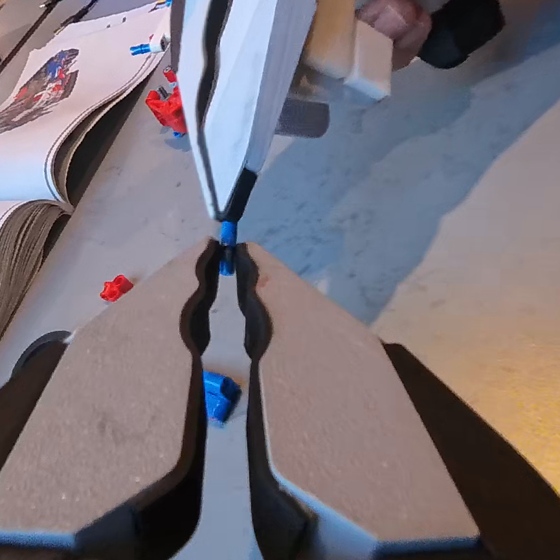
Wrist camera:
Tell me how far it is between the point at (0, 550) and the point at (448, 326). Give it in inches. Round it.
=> 6 in
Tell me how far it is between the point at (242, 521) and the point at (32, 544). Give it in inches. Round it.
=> 5 in
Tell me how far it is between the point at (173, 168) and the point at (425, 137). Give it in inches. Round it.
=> 6 in
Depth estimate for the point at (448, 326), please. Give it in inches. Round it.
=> 8 in
